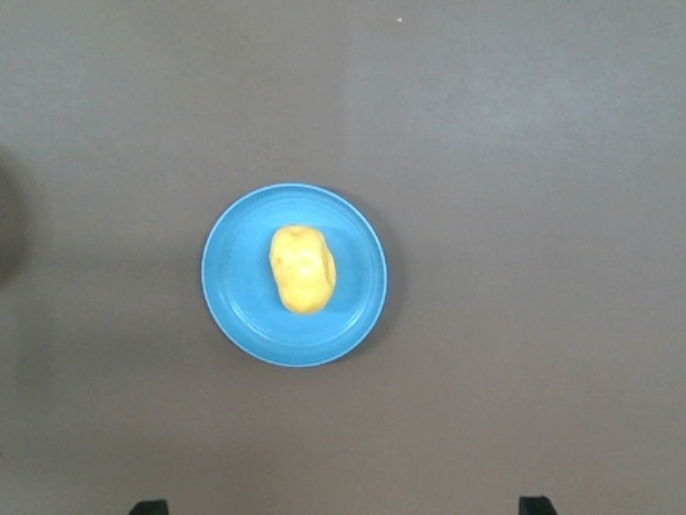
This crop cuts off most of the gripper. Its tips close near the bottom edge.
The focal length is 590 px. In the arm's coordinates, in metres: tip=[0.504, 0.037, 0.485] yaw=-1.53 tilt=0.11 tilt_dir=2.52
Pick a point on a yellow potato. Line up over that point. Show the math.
Yellow potato: pixel (304, 266)
Spot straight below the gripper: (398, 258)
Error right in the image ≈ -0.092 m
Error up in the image ≈ 0.000 m
Image right, in the arm's axes = (cos(yaw), sin(yaw)) = (cos(-1.53), sin(-1.53)) = (0.041, -0.999)
Image up, in the arm's axes = (-sin(yaw), cos(yaw)) = (0.999, 0.041)
Move = error right * image right + error up * image up = -0.092 * (0.041, -0.999) + 0.000 * (0.999, 0.041) = (-0.004, 0.092) m
Target = tip + move = (0.504, 0.037) + (-0.004, 0.092) = (0.500, 0.129) m
Distance to move = sqrt((-0.004)^2 + 0.092^2) = 0.092 m
Lined up already (within 0.02 m)? 0.092 >= 0.02, so no
